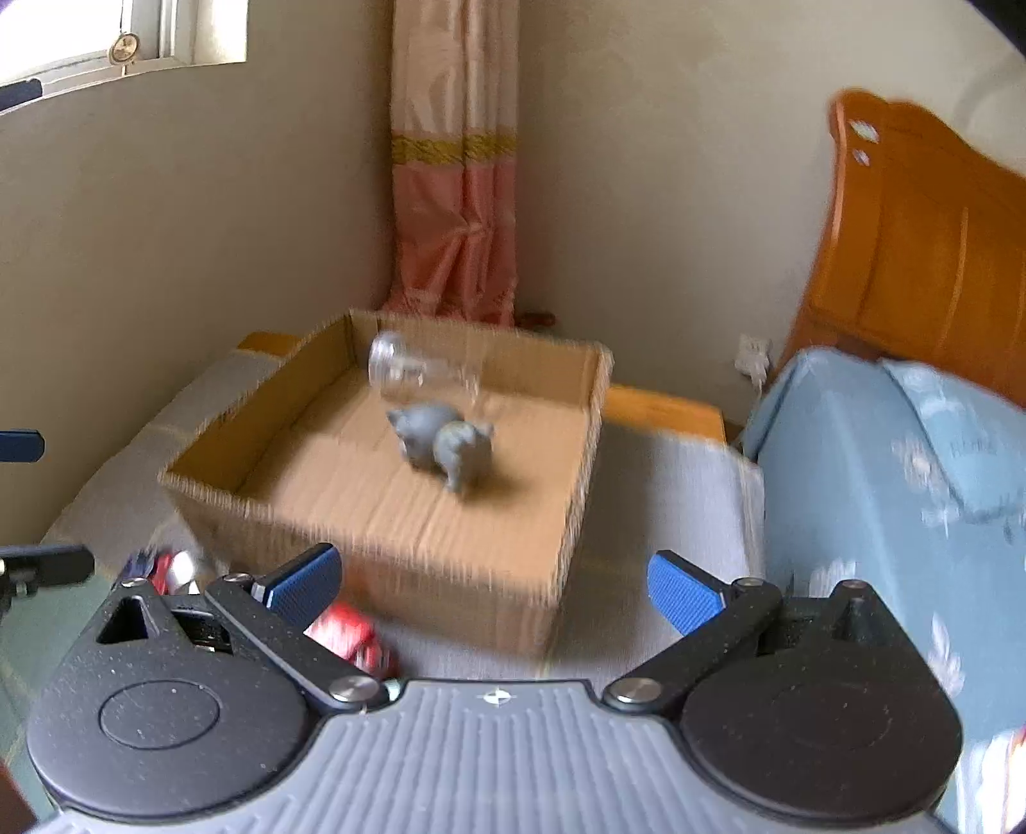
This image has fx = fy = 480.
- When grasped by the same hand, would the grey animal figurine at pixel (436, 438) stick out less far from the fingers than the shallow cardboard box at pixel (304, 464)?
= yes
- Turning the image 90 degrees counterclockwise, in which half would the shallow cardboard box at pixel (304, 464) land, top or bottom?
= bottom
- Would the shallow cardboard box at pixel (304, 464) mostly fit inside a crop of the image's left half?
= yes
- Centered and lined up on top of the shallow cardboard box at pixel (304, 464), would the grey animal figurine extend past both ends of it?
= no
